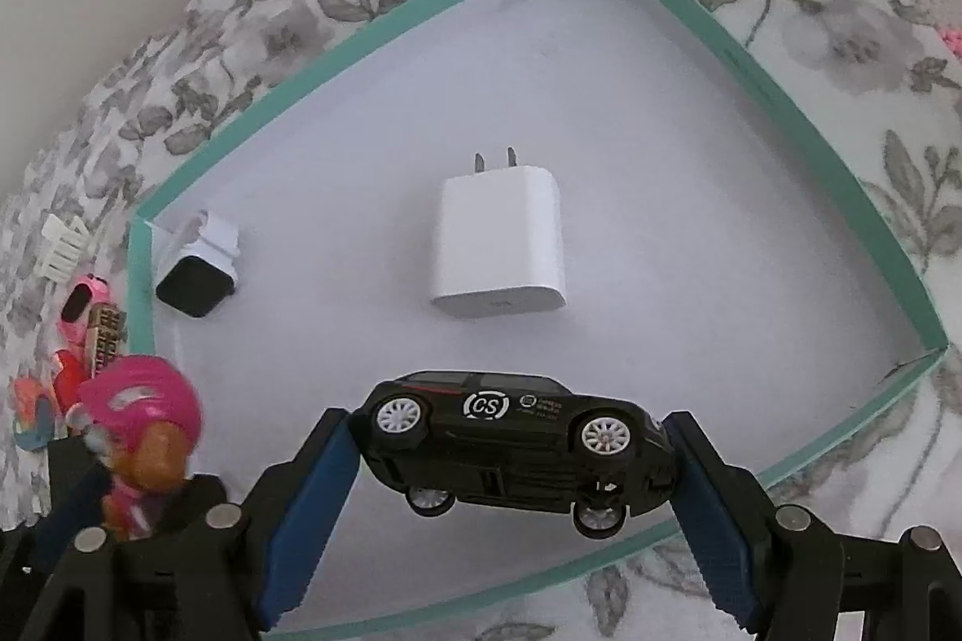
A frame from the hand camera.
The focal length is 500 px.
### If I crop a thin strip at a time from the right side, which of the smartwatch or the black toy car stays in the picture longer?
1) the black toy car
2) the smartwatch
2) the smartwatch

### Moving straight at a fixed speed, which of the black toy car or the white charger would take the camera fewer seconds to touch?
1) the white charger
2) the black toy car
2) the black toy car

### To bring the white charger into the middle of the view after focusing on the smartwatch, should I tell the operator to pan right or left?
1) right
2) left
1) right

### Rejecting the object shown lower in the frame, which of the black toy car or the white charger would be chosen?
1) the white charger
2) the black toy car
1) the white charger

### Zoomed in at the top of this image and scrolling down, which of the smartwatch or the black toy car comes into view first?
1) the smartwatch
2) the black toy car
1) the smartwatch

